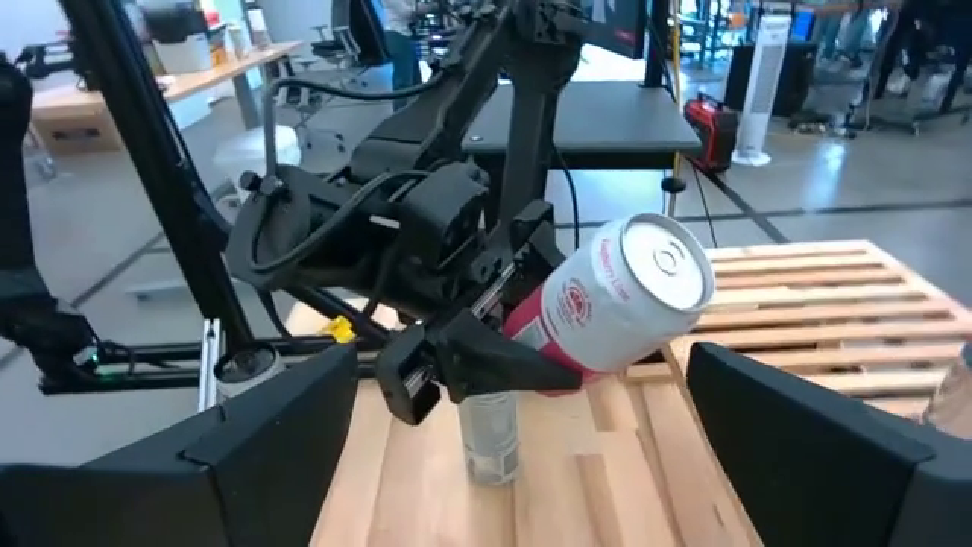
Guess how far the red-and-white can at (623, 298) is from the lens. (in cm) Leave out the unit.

22.3

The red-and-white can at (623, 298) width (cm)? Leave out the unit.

6.1

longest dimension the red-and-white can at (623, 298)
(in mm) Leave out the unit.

93

